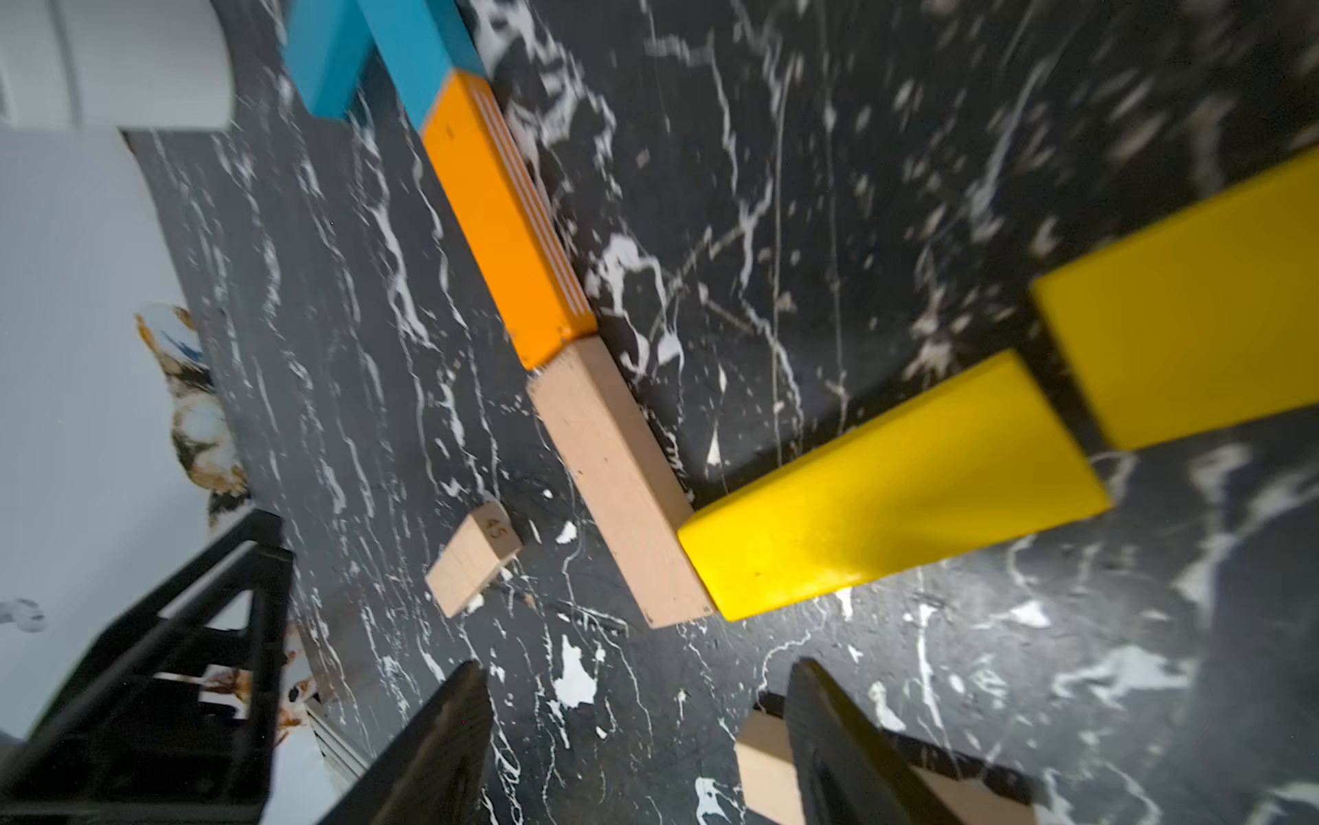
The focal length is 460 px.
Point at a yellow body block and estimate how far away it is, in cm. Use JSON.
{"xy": [968, 471], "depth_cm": 8.8}
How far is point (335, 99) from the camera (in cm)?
19.8
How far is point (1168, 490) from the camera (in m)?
0.086
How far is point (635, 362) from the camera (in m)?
0.149
